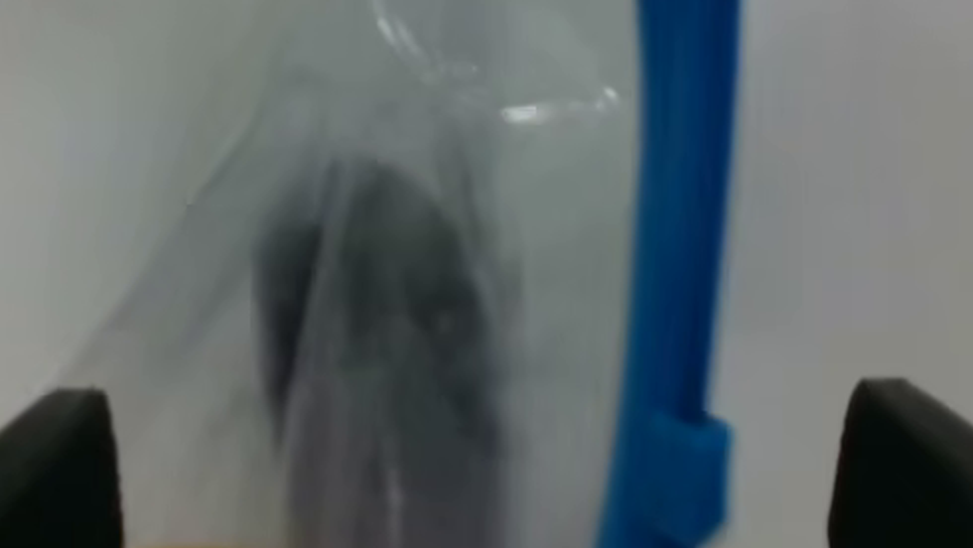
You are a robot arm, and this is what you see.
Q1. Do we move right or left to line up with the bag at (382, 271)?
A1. left

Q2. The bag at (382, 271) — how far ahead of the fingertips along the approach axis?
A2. 114 mm

